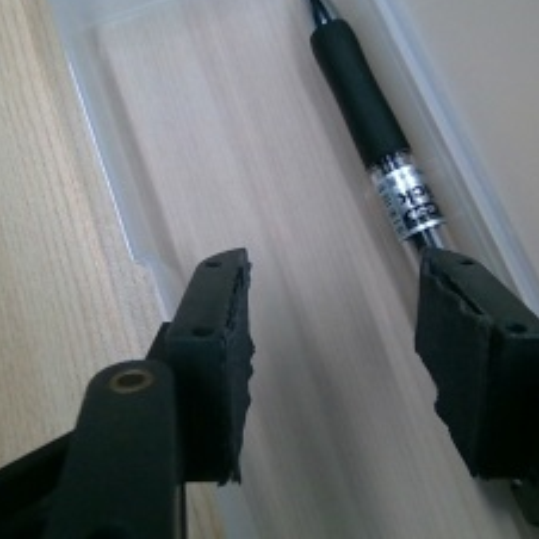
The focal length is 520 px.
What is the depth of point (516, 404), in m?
0.071
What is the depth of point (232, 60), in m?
0.138
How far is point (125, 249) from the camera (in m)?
0.127
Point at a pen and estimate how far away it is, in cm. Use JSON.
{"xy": [378, 132], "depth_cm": 12.3}
